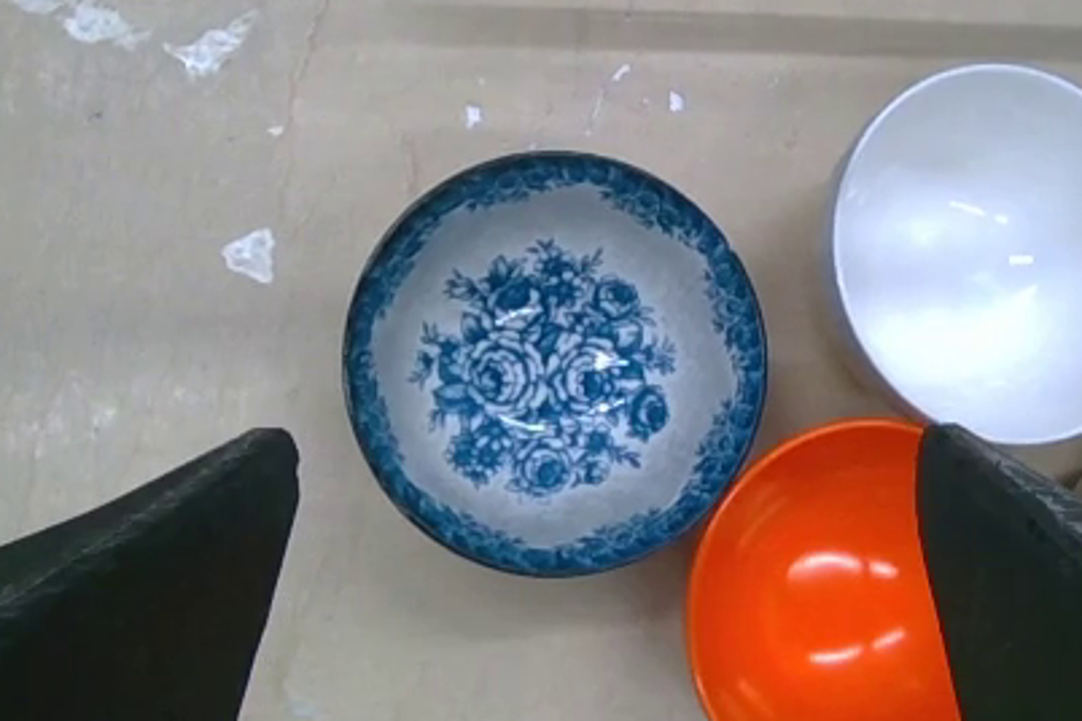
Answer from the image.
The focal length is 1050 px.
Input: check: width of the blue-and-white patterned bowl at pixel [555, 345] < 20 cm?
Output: Yes
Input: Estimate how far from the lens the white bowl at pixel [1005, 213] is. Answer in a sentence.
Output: The white bowl at pixel [1005, 213] appears at a camera distance of 37.1 cm.
